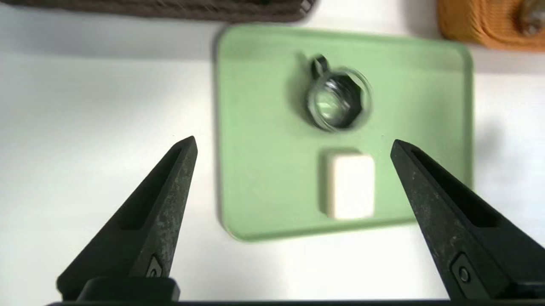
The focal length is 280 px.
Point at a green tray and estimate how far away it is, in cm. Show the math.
Pixel: (417, 70)
Edge pixels: (344, 33), (344, 230)
Size in the image = 230 - 33 = 197 px
True size: about 27.1 cm
Distance from the camera = focal length * true size / size in the image = 280 * 27.1 / 197 = 38.5 cm
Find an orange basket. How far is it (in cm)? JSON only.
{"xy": [477, 21], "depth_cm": 32.9}
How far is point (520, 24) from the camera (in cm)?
43.0
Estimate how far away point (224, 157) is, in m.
0.341
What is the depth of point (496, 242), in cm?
7.2
